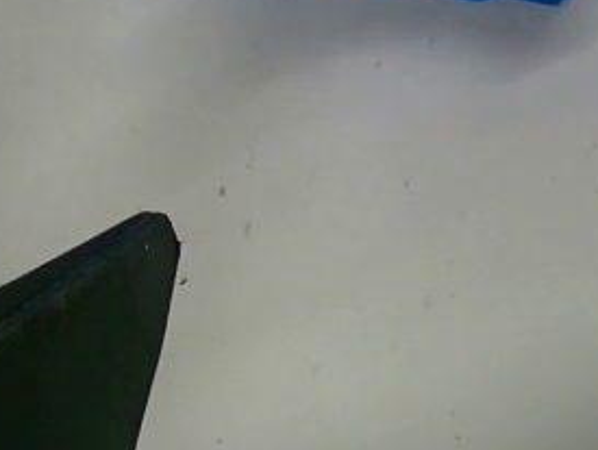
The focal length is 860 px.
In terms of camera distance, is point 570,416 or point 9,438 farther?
point 570,416

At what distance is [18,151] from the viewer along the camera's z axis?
610mm

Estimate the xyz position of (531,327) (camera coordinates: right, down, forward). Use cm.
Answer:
(11.0, 4.8, 40.3)

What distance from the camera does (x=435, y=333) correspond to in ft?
1.43

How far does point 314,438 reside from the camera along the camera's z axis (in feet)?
1.61

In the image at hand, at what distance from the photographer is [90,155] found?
0.57 meters

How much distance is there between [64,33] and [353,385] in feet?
0.96

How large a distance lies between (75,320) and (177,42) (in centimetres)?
41.9

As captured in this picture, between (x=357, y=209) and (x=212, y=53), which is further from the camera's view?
(x=212, y=53)

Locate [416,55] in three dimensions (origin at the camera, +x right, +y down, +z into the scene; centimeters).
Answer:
(5.8, -8.4, 42.0)

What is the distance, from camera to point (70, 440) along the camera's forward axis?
11.5cm

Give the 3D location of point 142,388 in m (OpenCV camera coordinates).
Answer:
(-0.023, 0.025, 0.141)

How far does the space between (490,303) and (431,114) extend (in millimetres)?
96

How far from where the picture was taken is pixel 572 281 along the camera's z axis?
0.39 meters

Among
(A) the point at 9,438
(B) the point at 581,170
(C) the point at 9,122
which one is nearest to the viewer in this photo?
(A) the point at 9,438

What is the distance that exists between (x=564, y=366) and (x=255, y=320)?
181 millimetres

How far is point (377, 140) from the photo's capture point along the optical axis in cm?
44.0

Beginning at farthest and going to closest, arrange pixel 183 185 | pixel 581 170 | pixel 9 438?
pixel 183 185 → pixel 581 170 → pixel 9 438

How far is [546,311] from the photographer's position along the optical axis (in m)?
0.40

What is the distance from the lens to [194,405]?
0.54 metres

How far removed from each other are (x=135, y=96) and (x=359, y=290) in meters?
0.19

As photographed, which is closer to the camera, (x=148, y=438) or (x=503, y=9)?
(x=503, y=9)

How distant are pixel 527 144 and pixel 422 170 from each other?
5.8 centimetres
